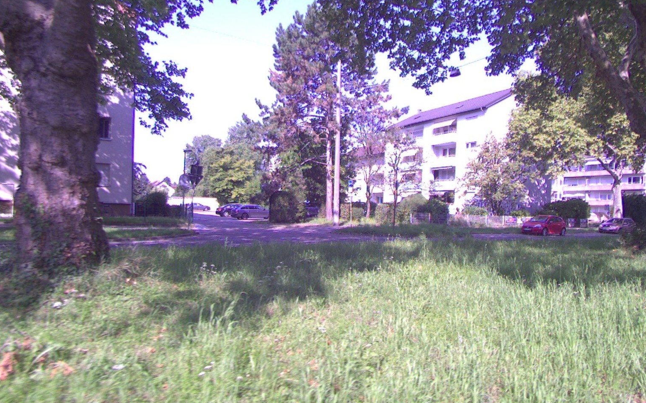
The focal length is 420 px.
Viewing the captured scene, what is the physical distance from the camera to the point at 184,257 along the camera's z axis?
21.7 feet

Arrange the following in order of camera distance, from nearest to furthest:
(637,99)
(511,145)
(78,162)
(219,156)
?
(78,162), (637,99), (511,145), (219,156)

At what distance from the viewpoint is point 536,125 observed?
1480 inches

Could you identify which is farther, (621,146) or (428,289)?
(621,146)

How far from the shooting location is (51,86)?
4.31 metres

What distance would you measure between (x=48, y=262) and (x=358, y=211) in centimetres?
2776

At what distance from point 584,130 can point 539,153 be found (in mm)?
5400

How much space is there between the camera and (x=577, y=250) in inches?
424

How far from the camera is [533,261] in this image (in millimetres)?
7712

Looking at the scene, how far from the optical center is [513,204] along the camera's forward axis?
48457mm

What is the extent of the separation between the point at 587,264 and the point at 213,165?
70725mm

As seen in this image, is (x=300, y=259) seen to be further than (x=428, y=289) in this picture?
Yes

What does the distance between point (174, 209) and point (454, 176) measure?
2802 cm

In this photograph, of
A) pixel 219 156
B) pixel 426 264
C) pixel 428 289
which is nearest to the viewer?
pixel 428 289

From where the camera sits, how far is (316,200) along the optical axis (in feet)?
118

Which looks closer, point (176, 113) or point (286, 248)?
point (286, 248)

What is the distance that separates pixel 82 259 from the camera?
4663 mm

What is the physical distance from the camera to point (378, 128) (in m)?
33.8

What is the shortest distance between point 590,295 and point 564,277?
1.78 ft

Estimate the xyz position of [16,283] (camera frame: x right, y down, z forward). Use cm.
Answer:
(-303, 79, 413)

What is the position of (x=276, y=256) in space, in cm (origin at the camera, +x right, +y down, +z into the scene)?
(-87, 100, 788)

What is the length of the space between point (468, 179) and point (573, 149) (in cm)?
909

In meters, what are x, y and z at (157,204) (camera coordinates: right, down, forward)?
(-12.39, 0.22, 31.36)
